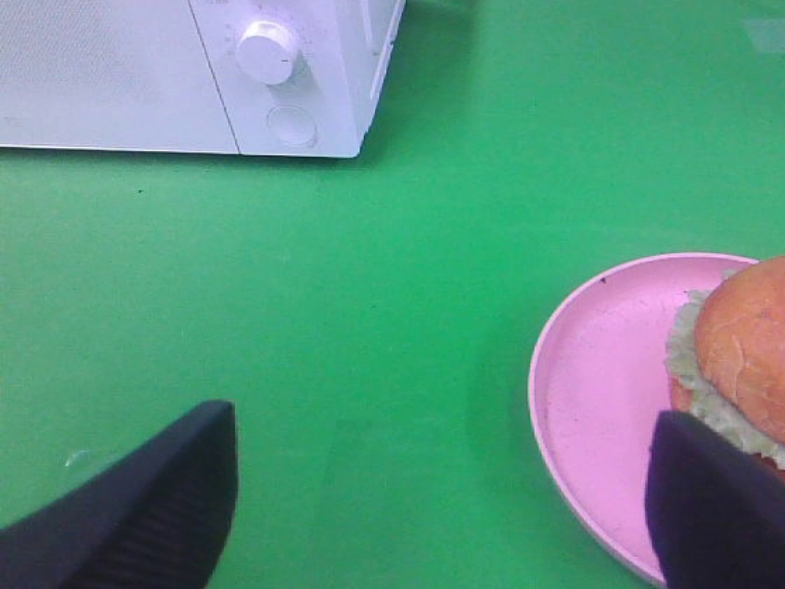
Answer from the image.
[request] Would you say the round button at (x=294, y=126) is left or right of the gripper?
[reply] Left.
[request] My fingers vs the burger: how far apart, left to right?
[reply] 134 millimeters right.
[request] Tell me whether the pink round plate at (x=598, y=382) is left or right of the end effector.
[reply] Right.
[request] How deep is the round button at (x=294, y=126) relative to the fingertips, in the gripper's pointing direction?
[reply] Approximately 403 millimeters.
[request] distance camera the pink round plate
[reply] Approximately 399 millimeters.
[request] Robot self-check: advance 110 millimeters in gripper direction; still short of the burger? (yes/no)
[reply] Yes.
